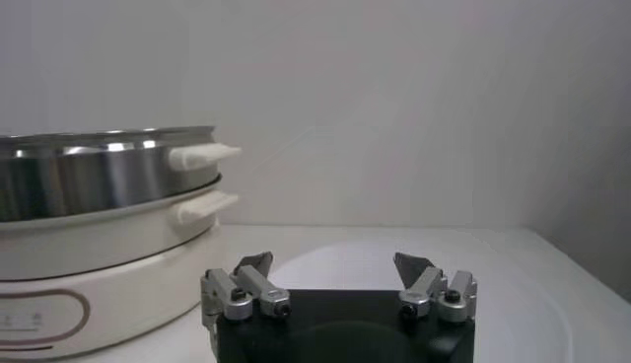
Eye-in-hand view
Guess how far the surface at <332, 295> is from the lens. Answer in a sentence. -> Measured from the camera, the surface at <332, 295> is 0.160 m away.
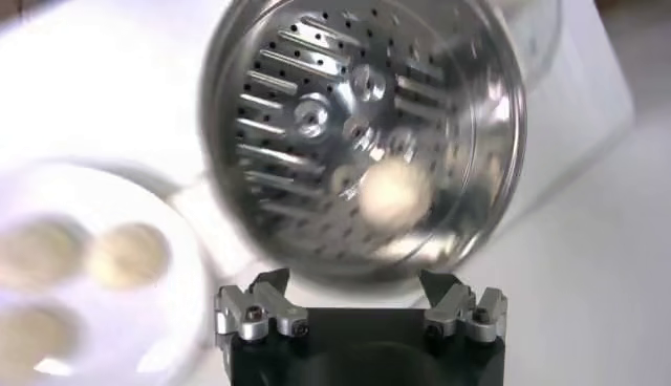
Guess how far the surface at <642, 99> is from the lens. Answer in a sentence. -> Measured from the camera, the surface at <642, 99> is 0.613 m away.
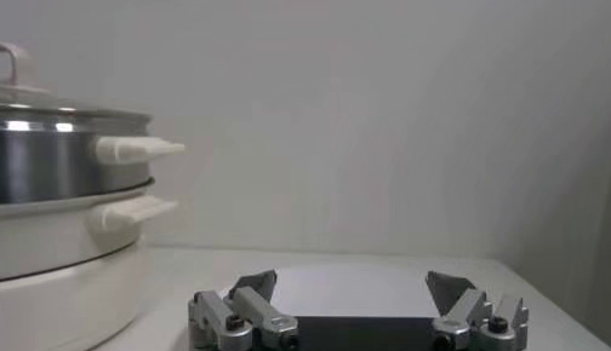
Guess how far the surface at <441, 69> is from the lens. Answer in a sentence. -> Measured from the camera, the surface at <441, 69> is 0.650 m away.
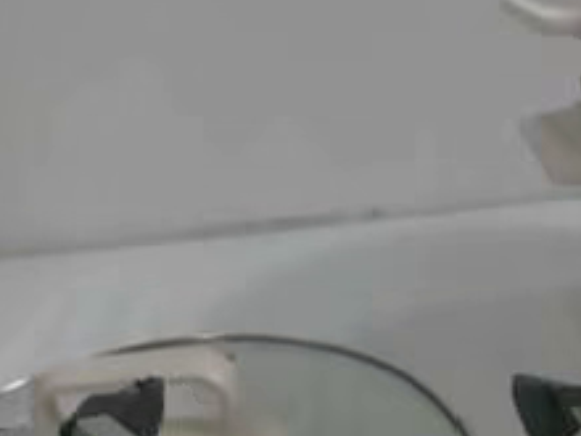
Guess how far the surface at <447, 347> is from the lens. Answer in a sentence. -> Measured from the camera, the surface at <447, 347> is 0.481 m away.
